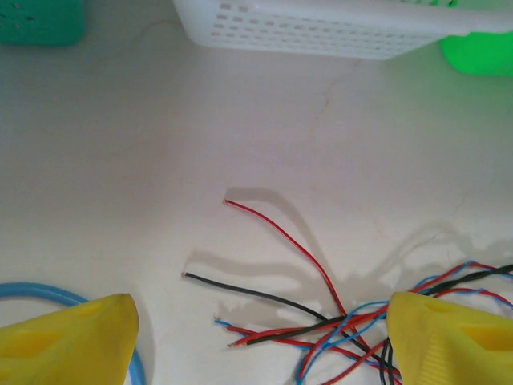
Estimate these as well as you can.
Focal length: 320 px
Question: Is the white basket near x=307, y=35 sitting left or right of the thick blue hose near x=13, y=289 in the photo?
Answer: right

Question: So in this frame, is the gripper off to the right or the left of the teal basket near x=29, y=22?
Answer: right

Question: In this image, should the gripper shift left or right to narrow the gap between itself and the green basket near x=476, y=54?
Answer: right

Question: Compared with the thick blue hose near x=13, y=289, is the green basket near x=476, y=54 closer to the camera or farther from it?
Answer: farther

Question: In camera depth, does carrying the teal basket near x=29, y=22 to the green basket near x=476, y=54 take it farther from the lens or closer to the lens?
Answer: farther

